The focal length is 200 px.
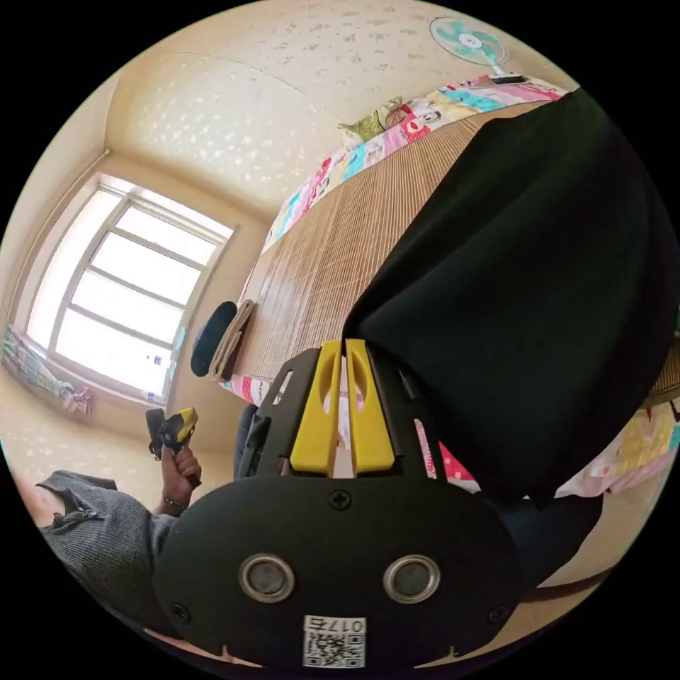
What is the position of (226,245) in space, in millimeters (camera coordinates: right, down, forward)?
(-1201, -1088, 1806)

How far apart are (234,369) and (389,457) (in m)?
1.08

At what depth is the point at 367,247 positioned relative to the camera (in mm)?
474

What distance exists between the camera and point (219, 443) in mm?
1591

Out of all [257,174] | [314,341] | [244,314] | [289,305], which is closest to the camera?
[314,341]

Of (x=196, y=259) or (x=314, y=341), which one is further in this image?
(x=196, y=259)

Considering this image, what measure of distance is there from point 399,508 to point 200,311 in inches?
84.43

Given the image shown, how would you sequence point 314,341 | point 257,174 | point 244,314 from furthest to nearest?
point 257,174 > point 244,314 > point 314,341

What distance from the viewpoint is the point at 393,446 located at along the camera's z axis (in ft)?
0.21

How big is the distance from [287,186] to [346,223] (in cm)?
163.0

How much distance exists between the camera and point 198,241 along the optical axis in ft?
5.87

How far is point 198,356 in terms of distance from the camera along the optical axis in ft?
3.02

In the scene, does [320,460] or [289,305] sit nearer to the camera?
[320,460]

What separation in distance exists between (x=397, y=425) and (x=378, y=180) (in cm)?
81.1

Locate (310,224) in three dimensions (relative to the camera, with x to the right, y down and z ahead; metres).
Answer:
(-0.128, -0.584, 0.856)

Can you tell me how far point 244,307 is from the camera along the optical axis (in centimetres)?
102.3

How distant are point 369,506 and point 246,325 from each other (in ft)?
3.77

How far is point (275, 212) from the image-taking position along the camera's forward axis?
1931 millimetres

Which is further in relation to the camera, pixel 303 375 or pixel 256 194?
pixel 256 194

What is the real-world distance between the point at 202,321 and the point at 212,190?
5.135 feet

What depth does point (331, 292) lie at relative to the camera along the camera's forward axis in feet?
1.69

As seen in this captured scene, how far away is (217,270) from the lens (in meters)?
1.76

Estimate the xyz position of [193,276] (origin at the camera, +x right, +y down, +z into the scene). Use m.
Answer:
(-1.570, -0.754, 1.761)
